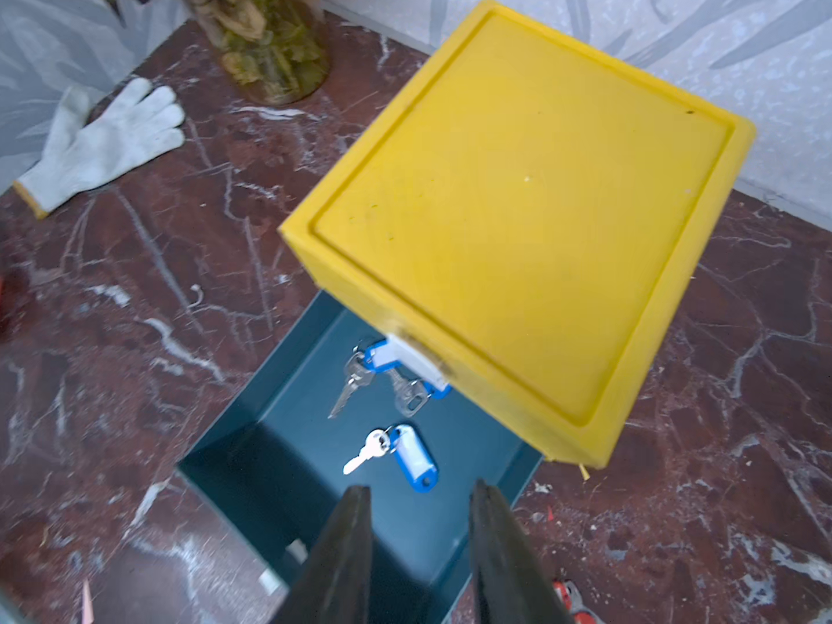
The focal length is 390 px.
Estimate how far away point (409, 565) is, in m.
0.28
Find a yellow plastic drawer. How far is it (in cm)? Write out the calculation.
Pixel: (507, 226)
Opposite edges: (350, 149), (678, 302)
Apparent size = sqrt((678 - 350)**2 + (302 - 149)**2) = 362 px
True size ~ 18.5 cm
Depth = focal length * true size / apparent size = 390 * 18.5 / 362 = 19.9 cm
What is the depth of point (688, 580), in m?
0.34
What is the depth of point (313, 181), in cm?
48.4
